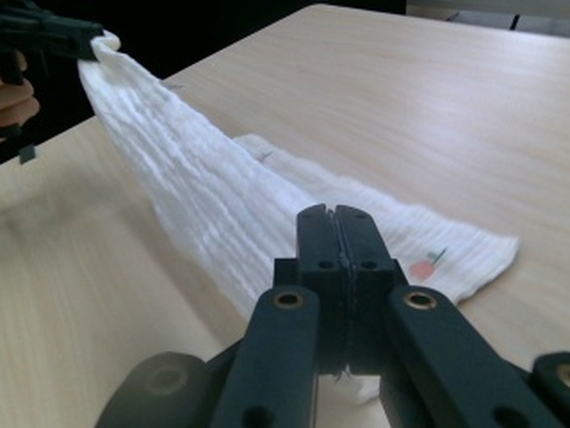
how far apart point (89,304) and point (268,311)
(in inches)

11.1 inches

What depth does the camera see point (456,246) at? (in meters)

0.251 meters

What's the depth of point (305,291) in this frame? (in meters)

0.073 meters

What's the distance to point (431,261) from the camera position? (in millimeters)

248 millimeters

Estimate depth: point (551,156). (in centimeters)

28.6 centimeters

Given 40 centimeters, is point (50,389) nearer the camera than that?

Yes

